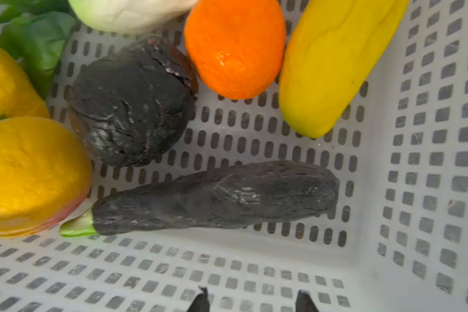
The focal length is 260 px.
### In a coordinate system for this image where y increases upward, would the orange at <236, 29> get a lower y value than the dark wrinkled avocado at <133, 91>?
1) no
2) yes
1

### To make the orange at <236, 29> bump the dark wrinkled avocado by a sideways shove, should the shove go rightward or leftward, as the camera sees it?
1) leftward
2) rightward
1

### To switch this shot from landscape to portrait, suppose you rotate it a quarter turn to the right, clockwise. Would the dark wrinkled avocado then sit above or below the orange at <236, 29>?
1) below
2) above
2

